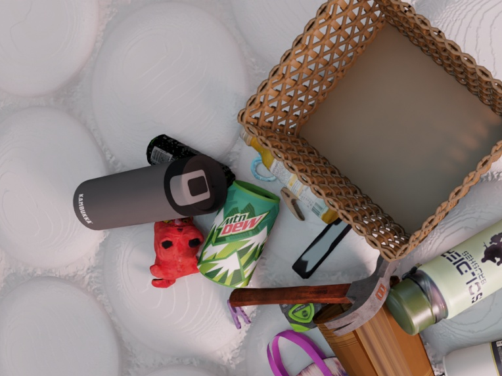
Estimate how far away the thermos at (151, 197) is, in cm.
88.9
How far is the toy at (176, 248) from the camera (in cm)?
94.6
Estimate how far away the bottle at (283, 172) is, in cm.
86.6
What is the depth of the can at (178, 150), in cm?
91.9
